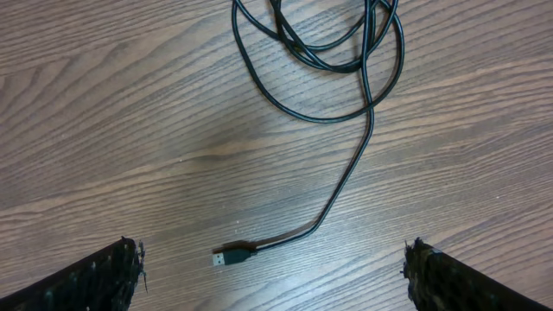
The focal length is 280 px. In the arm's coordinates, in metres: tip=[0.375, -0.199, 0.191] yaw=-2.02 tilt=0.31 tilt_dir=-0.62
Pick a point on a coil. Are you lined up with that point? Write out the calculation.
Coil: pixel (332, 60)
Going straight down, the gripper lands at: (266, 159)
Error right in the image ≈ 0.063 m
Error up in the image ≈ 0.099 m
Image right, in the arm's axes = (cos(yaw), sin(yaw)) = (cos(-2.02), sin(-2.02)) = (-0.434, -0.901)
Image up, in the arm's axes = (-sin(yaw), cos(yaw)) = (0.901, -0.434)
Move = error right × image right + error up × image up = 0.063 × (-0.434, -0.901) + 0.099 × (0.901, -0.434) = (0.062, -0.100) m
Goal = tip + move = (0.375, -0.199) + (0.062, -0.100) = (0.437, -0.299) m
Distance to move = √(0.062² + (-0.100)²) = 0.118 m
Lined up (within 0.02 m)? 0.118 ≥ 0.02, so no
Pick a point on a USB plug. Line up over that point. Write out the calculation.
USB plug: pixel (232, 256)
Going straight down, the gripper lands at: (266, 159)
Error right in the image ≈ -0.036 m
Error up in the image ≈ -0.104 m
Image right, in the arm's axes = (cos(yaw), sin(yaw)) = (cos(-2.02), sin(-2.02)) = (-0.434, -0.901)
Image up, in the arm's axes = (-sin(yaw), cos(yaw)) = (0.901, -0.434)
Move = error right × image right + error up × image up = -0.036 × (-0.434, -0.901) + (-0.104) × (0.901, -0.434) = (-0.078, 0.078) m
Goal = tip + move = (0.375, -0.199) + (-0.078, 0.078) = (0.297, -0.121) m
Distance to move = √((-0.078)² + 0.078²) = 0.110 m
Already lined up (within 0.02 m)? 0.110 ≥ 0.02, so no
